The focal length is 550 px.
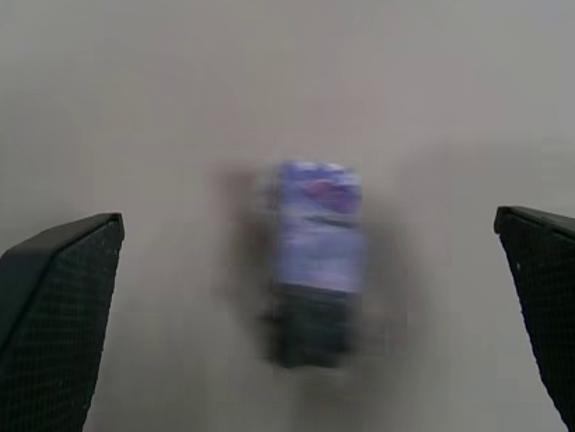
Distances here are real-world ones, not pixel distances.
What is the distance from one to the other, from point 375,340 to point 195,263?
0.039 m

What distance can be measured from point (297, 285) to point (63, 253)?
47 millimetres

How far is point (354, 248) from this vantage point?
0.370ft

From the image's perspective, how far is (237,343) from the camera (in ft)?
0.349

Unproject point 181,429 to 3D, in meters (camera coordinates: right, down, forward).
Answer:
(-0.018, 0.037, 0.095)

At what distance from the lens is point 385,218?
123 millimetres

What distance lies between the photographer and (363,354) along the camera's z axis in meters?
0.107

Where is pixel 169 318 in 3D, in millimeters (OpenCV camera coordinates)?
(-23, 20, 106)

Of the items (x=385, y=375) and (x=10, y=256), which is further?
(x=385, y=375)

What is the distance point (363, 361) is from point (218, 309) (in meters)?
0.029

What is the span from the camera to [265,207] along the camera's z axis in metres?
0.124

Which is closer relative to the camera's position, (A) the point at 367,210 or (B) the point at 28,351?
(B) the point at 28,351

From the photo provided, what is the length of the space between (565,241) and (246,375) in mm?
59

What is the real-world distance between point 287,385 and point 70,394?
0.042m

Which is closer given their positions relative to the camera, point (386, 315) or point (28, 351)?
point (28, 351)

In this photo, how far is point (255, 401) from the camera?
0.101 metres

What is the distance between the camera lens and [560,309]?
0.083 m

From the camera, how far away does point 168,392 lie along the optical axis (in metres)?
0.099

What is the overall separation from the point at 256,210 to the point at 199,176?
0.015 meters

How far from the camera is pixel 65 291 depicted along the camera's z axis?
73mm

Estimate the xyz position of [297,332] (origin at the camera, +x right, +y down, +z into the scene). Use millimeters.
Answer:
(2, 22, 106)
